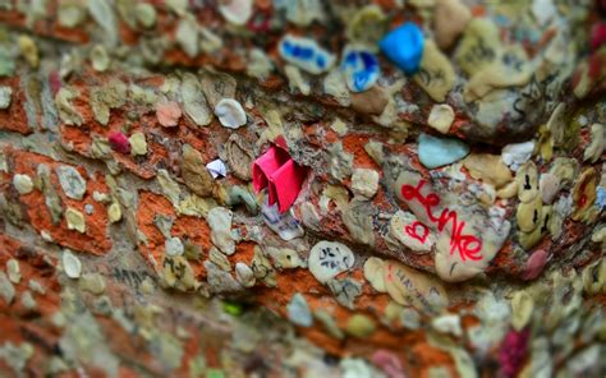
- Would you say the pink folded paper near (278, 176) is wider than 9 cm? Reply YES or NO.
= NO
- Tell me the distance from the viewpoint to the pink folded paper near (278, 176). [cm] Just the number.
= 81.0
